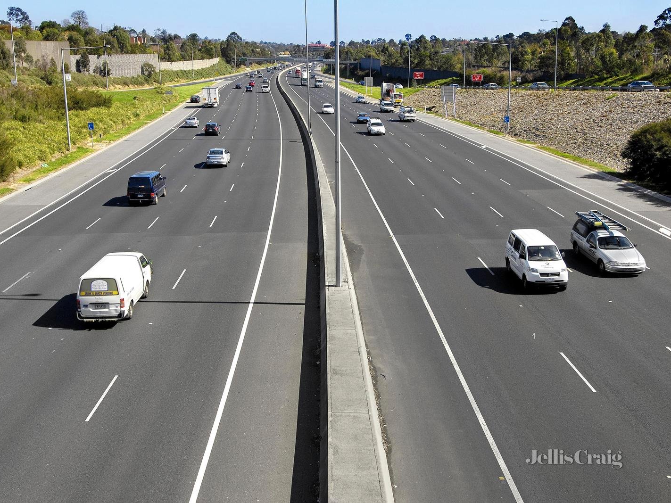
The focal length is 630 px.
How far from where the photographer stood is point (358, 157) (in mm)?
50496

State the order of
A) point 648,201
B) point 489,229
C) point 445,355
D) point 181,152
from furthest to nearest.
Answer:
point 181,152, point 648,201, point 489,229, point 445,355

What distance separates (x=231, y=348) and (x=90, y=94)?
6972cm

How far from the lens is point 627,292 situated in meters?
21.6

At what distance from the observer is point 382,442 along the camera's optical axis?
40.1 feet

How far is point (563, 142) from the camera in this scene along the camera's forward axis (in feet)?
195

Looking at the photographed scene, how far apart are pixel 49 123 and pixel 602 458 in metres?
62.6

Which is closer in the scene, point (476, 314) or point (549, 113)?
point (476, 314)

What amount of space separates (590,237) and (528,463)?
14509 mm

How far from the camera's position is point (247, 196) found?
3722 cm

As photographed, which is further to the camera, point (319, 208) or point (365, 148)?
point (365, 148)

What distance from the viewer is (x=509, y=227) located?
30.1 meters

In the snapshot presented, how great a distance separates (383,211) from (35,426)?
2248cm

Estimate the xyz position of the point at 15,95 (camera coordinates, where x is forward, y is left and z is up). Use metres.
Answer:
(66.14, 33.98, 16.52)

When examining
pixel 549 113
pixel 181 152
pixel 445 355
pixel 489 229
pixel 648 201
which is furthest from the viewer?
pixel 549 113

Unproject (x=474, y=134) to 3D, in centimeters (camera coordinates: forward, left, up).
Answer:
(6437, -1423, 1202)

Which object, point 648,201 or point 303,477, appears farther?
point 648,201

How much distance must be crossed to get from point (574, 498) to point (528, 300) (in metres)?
10.5

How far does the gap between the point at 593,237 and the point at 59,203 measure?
28719 mm

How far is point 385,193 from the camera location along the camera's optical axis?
123ft

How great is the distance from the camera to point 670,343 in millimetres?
17461

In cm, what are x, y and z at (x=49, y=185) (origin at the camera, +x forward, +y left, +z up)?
(4127, 1894, 437)

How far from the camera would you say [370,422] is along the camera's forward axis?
12.6m
